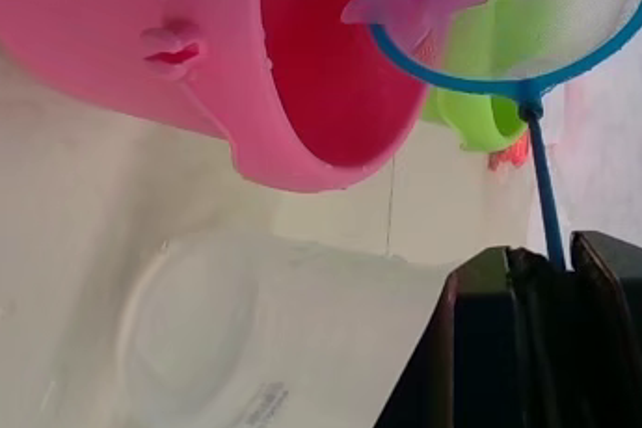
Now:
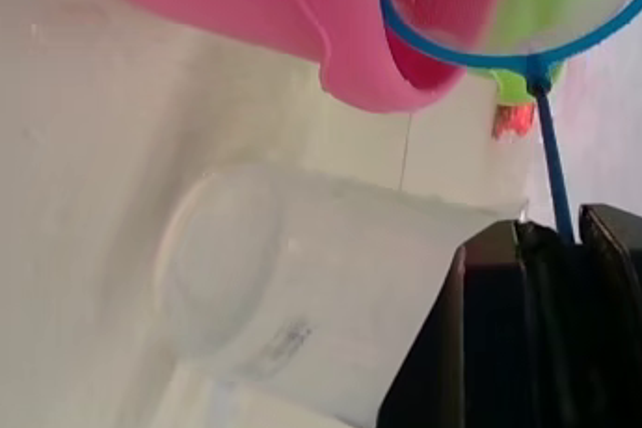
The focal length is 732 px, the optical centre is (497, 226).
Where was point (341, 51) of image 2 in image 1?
moved
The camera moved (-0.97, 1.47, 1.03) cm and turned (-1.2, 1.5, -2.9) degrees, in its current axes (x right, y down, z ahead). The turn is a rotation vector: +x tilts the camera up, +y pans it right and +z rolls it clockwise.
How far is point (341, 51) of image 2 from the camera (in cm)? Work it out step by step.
In image 1: it moved, so can't triangulate
Depth by eye ~ 16.0 cm
